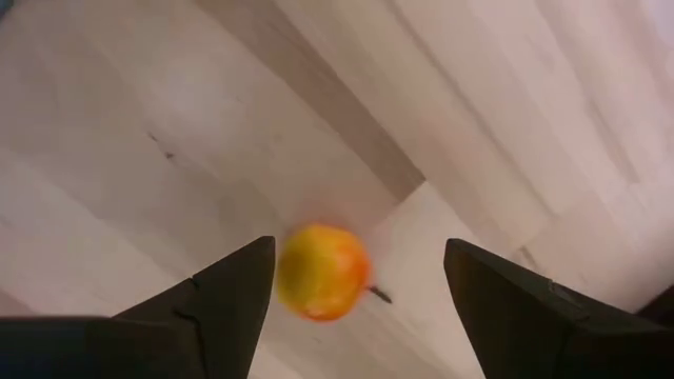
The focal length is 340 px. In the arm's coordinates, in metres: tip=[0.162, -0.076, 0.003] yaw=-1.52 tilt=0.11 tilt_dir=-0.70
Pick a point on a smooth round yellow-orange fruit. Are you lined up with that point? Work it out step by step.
Smooth round yellow-orange fruit: pixel (323, 262)
Where the gripper would land: (358, 227)
Gap right in the picture ≈ -0.013 m
Gap up in the picture ≈ -0.005 m
Picture right, in the arm's axes = (cos(yaw), sin(yaw)) = (cos(-1.52), sin(-1.52)) = (0.051, -0.999)
Picture up, in the arm's axes = (-sin(yaw), cos(yaw)) = (0.999, 0.051)
Move = gap right × picture right + gap up × picture up = -0.013 × (0.051, -0.999) + (-0.005) × (0.999, 0.051) = (-0.006, 0.013) m
Target = tip + move = (0.162, -0.076) + (-0.006, 0.013) = (0.156, -0.063) m
Length of the move = √((-0.006)² + 0.013²) = 0.014 m
Lined up (within 0.02 m)? 0.014 < 0.02, so yes
